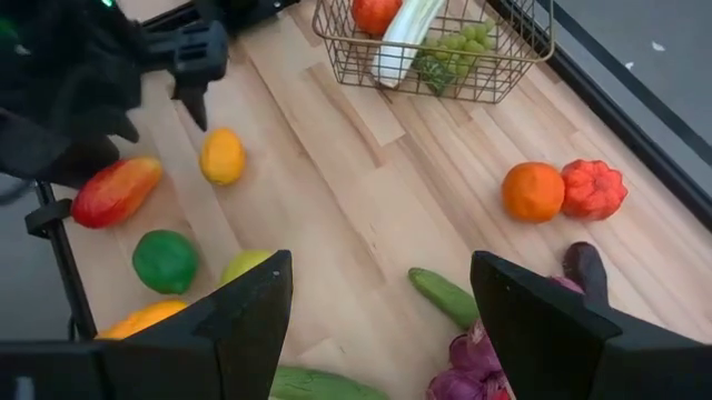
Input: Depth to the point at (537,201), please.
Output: 41.5 cm
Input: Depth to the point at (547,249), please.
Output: 45.6 cm
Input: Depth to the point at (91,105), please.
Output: 23.6 cm
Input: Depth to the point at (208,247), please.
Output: 46.6 cm
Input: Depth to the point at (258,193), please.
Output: 48.9 cm
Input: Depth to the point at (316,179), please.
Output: 49.5 cm
